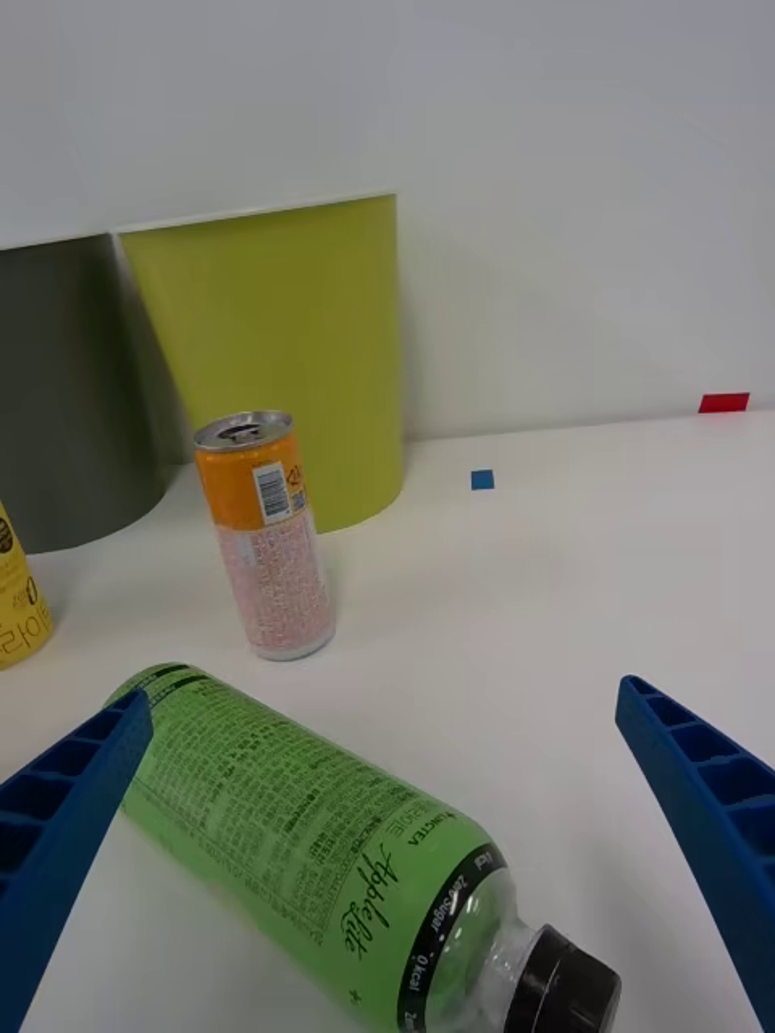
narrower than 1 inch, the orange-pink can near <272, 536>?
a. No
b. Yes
a. No
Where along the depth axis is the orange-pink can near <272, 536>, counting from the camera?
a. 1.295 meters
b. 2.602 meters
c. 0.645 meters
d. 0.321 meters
d. 0.321 meters
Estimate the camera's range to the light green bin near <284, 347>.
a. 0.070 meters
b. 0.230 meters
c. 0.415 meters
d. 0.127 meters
c. 0.415 meters
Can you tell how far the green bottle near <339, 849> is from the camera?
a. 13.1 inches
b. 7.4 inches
b. 7.4 inches
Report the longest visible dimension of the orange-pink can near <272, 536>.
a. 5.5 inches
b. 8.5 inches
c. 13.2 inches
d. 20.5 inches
a. 5.5 inches
